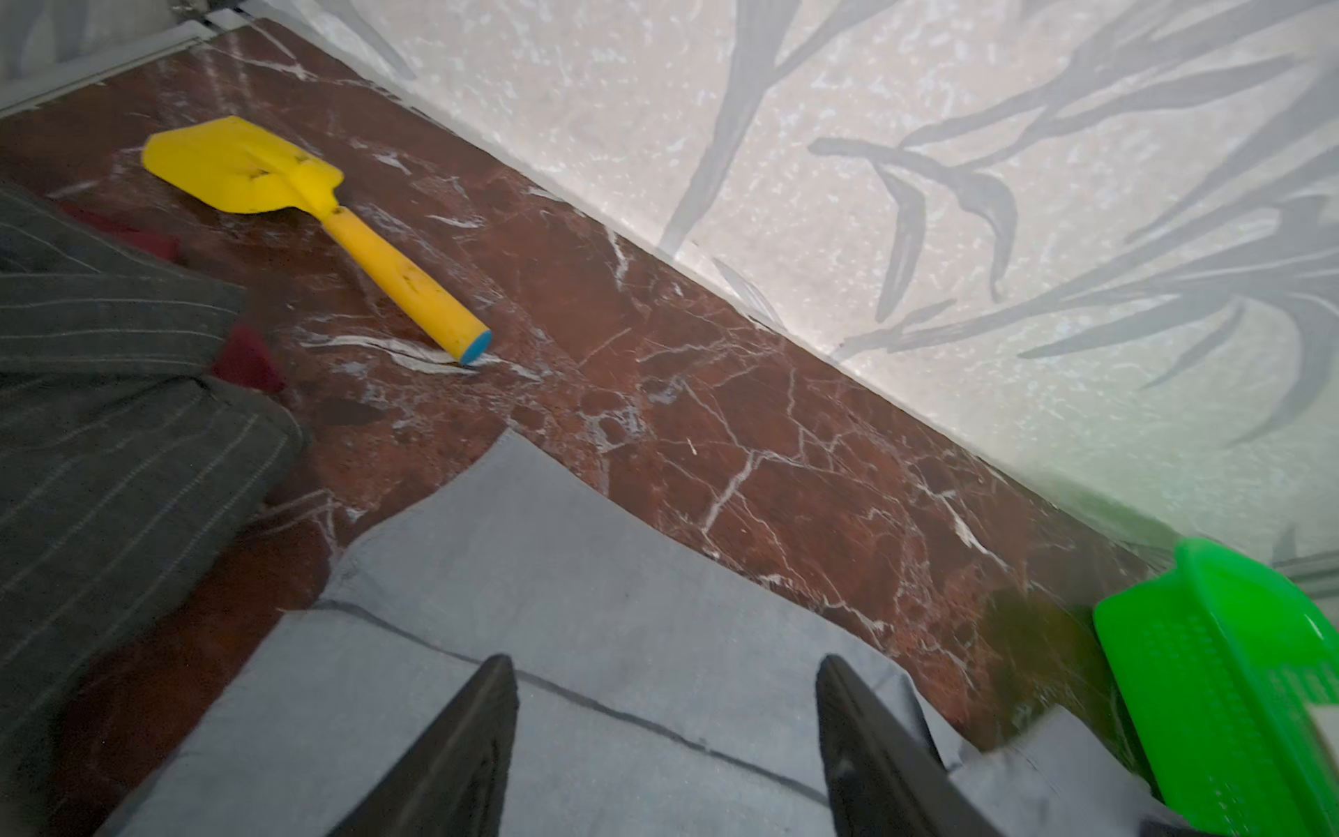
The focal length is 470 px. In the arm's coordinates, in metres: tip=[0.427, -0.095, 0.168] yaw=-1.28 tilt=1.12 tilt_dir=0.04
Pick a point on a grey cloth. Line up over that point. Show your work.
Grey cloth: at (146, 455)
Going straight down, the gripper lands at: (504, 729)
Offset right in the picture ≈ -0.133 m
Offset up in the picture ≈ 0.063 m
Picture right, in the arm's axes = (cos(yaw), sin(yaw)) = (cos(-1.28), sin(-1.28)) = (0.287, -0.958)
Picture up, in the arm's axes = (-sin(yaw), cos(yaw)) = (0.958, 0.287)
Move = offset right × picture right + offset up × picture up = -0.133 × (0.287, -0.958) + 0.063 × (0.958, 0.287) = (0.022, 0.145) m
New position = tip + move = (0.427, -0.095) + (0.022, 0.145) = (0.449, 0.050) m
Distance to move = √(0.022² + 0.145²) = 0.147 m
Lined up before moving (within 0.02 m)? 0.147 ≥ 0.02, so no
